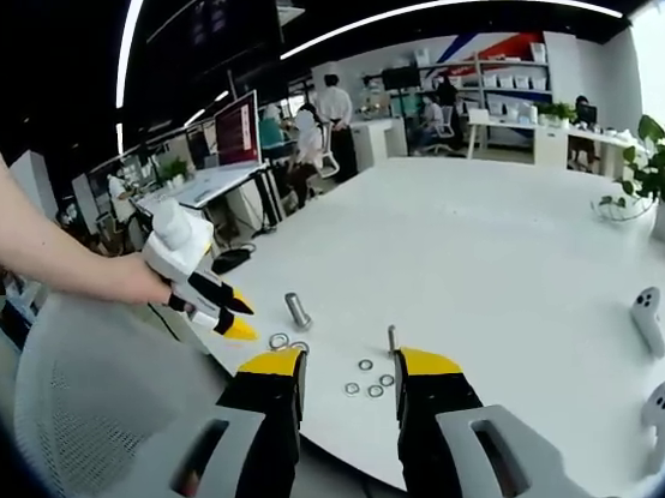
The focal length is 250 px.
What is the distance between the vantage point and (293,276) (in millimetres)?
518

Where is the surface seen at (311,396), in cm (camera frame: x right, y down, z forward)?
(-2.7, 18.6, 28.0)

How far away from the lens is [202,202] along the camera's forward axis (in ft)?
2.06

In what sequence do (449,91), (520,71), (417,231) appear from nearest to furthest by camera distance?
1. (417,231)
2. (520,71)
3. (449,91)

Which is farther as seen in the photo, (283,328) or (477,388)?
(283,328)

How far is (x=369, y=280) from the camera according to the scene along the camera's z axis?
456mm

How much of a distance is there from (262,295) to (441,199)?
547mm

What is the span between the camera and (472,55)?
3413 millimetres

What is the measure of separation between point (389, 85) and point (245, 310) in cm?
424.2

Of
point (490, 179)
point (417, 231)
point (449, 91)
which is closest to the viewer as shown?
point (417, 231)

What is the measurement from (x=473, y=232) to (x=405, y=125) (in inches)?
150.83

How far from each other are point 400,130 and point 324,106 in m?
1.54

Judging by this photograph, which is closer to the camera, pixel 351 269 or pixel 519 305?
pixel 519 305

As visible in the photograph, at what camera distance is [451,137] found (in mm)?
3970

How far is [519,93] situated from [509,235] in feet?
16.55

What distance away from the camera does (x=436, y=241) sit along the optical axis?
0.51 m

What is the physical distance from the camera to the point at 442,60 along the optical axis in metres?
3.90

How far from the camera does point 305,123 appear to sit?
2566 mm

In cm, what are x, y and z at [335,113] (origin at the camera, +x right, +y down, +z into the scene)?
(2.9, -163.7, 275.8)

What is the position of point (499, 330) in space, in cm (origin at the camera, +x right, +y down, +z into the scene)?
(23.2, 11.7, 28.5)

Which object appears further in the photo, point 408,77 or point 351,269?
point 408,77

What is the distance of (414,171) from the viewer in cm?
96.9

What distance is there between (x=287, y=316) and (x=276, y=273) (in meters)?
0.14
